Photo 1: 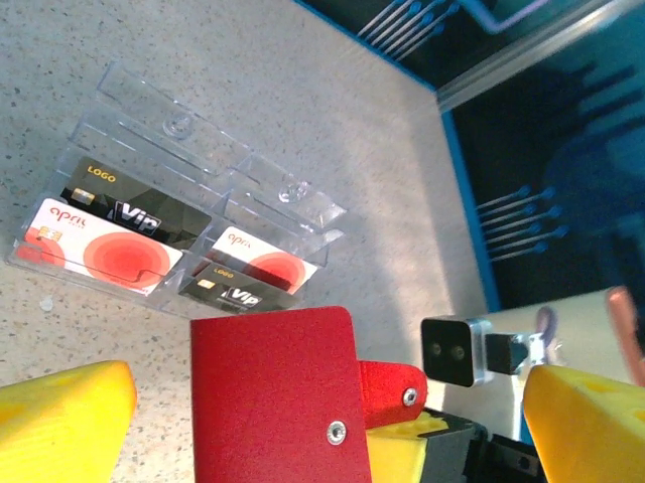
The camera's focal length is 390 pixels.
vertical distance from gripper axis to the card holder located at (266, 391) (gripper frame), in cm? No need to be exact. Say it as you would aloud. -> five centimetres down
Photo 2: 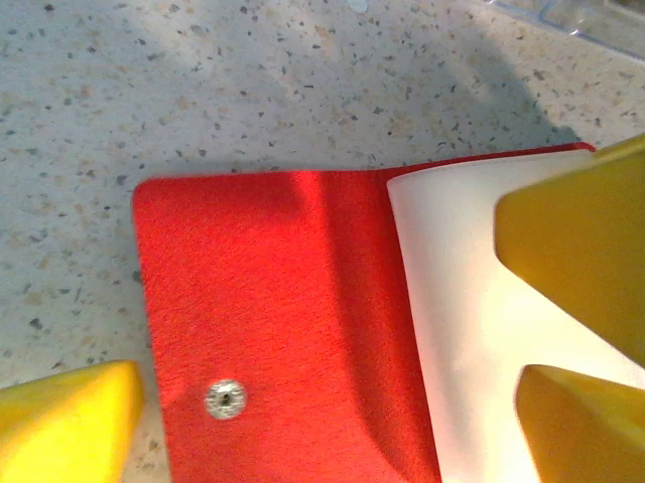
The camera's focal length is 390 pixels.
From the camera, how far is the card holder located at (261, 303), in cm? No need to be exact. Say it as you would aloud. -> eleven centimetres
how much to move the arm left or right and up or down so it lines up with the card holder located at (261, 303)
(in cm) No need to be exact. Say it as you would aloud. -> two centimetres to the left, one centimetre up
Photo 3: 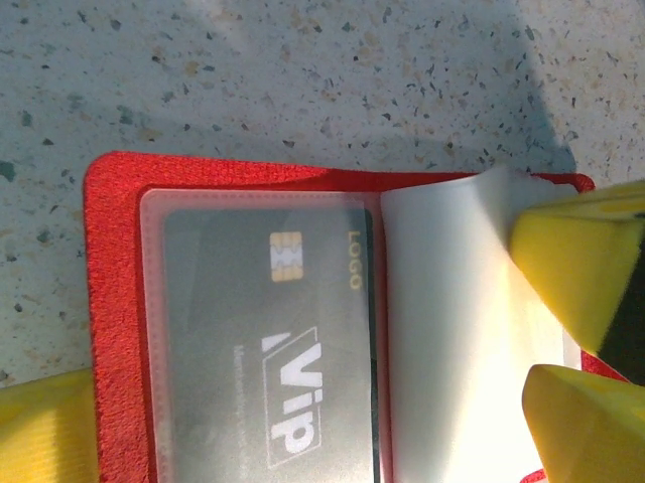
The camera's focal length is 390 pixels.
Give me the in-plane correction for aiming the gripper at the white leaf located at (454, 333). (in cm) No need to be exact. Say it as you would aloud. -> three centimetres to the right, zero centimetres up
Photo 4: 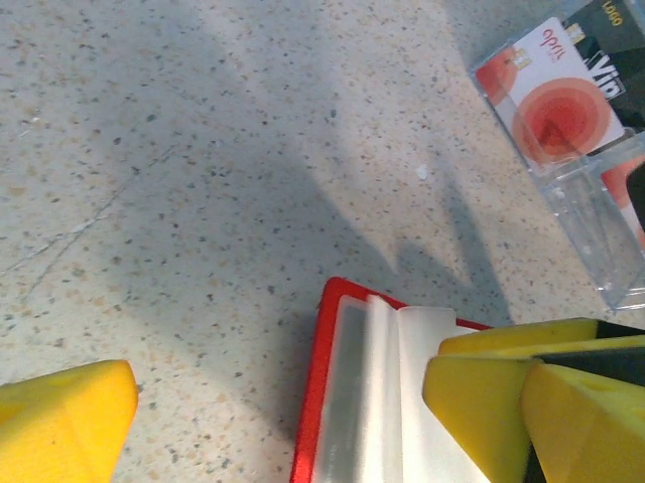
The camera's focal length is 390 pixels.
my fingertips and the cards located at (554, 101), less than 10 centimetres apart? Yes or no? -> no
